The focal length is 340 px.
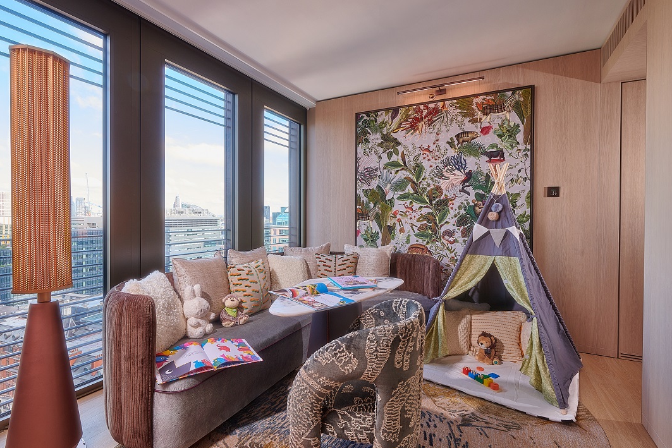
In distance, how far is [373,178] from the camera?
13.2ft

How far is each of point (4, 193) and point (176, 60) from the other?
1570mm

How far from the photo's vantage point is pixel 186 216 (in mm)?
2896

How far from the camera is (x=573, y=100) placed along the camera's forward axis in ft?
10.5

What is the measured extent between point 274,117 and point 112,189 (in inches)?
86.4

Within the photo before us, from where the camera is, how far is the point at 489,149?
3.46 meters

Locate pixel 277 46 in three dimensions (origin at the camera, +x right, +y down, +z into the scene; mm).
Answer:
(-528, -1594, 3021)

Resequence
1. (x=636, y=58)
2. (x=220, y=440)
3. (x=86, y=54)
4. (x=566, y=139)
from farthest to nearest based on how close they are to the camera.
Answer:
(x=566, y=139) > (x=636, y=58) > (x=86, y=54) > (x=220, y=440)

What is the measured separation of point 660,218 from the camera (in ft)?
6.17

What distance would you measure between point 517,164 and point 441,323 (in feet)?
5.80

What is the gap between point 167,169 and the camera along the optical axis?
271 centimetres

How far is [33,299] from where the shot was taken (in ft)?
6.16

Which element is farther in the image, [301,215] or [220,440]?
[301,215]

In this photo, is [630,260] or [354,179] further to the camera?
[354,179]

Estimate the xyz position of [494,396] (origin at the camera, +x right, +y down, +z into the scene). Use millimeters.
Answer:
(1031, 1132, 2284)

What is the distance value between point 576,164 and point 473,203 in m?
0.93

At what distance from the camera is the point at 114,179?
7.49 ft

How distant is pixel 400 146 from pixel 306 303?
8.32 ft

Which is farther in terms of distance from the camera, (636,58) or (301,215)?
(301,215)

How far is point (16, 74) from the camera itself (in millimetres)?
1462

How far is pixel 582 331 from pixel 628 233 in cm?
95

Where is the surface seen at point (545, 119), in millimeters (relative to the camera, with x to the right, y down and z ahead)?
(1969, -993, 3298)

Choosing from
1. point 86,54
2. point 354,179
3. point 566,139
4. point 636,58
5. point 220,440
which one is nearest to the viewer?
point 220,440
